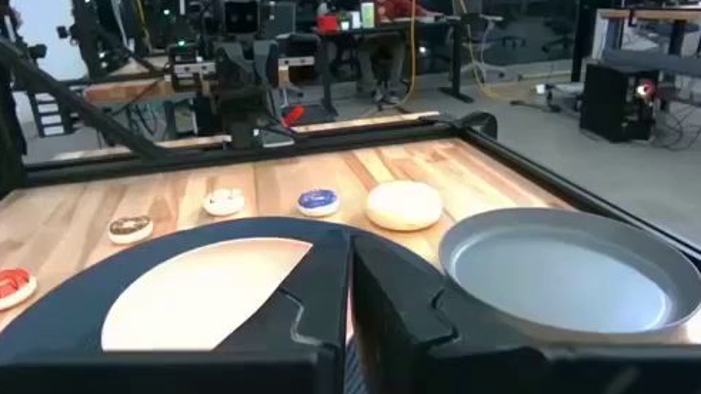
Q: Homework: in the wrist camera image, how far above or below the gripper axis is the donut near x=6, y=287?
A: 7.3 in down
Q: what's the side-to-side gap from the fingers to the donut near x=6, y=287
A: 11.3 in to the left
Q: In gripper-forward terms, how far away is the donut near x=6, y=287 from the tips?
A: 10.3 in
